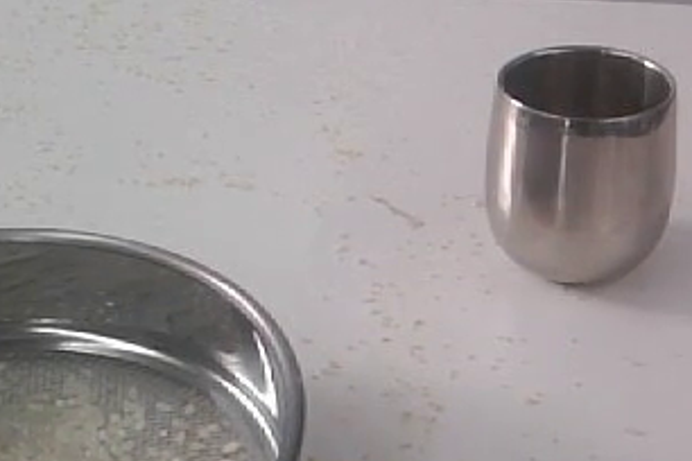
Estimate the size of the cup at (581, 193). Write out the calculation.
Physical span ≈ 9.3 cm
Opposite edges: (581, 46), (581, 283)
Span in the image = 283 - 46 = 237 px
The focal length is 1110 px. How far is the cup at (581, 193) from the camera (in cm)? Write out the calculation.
Distance from the camera = focal length * physical span / span in the image = 1110 * 9.3 / 237 = 43.6 cm
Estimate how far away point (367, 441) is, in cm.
36.9
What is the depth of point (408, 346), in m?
0.41
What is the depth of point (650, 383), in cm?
40.1
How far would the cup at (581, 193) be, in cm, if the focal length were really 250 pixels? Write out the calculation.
Distance from the camera = focal length * physical span / span in the image = 250 * 9.3 / 237 = 9.8 cm
